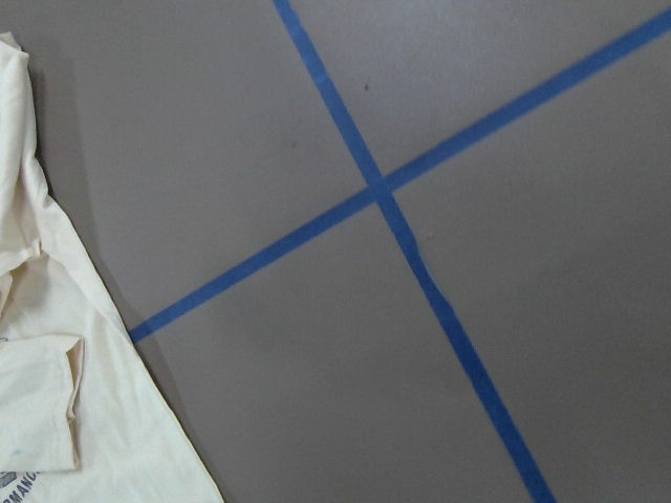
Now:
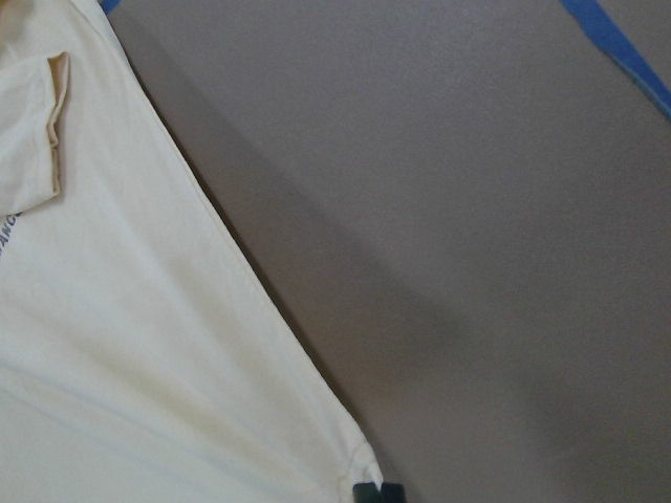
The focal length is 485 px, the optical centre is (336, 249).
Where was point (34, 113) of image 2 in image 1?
[53, 395]
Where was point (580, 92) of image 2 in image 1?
out of view
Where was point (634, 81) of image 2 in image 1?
out of view
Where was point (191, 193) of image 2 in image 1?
out of view
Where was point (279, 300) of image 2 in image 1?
out of view
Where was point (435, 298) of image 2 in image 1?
out of view
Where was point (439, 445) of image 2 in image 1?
out of view
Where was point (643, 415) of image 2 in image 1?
out of view
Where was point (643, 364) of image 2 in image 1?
out of view
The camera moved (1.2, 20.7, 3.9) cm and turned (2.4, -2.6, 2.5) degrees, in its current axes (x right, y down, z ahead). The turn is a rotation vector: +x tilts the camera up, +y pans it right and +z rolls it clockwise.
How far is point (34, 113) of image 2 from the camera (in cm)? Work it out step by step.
Match in image 1: (53, 395)
Lens distortion: small
With the camera's turn undone = (53, 395) rotated by (-2.4, 2.6, -2.5) degrees = (85, 425)
Disparity in y = 425 - 113 = 312 px
Pixels from centre = 425 - 249 = 176 px
Depth = (focal length × move down - pixels from centre × move ahead) / disparity = (485 × 20.7 - 176 × 3.9) / 312 = (10039.5 - 686.4) / 312 = 9353.1 / 312 = 30.0 cm
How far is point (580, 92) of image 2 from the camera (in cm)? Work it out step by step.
Match in image 1: out of view, so can't triangulate
Depth ≈ 18.8 cm
